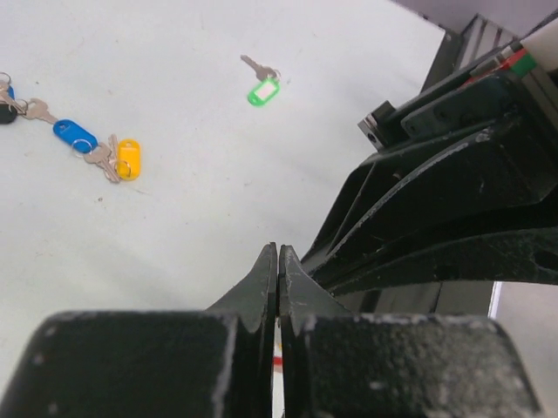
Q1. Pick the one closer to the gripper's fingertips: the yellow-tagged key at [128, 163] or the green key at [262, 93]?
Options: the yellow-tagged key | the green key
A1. the yellow-tagged key

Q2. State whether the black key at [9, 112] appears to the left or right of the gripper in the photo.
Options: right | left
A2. left

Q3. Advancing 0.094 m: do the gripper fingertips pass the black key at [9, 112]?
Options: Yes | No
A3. No

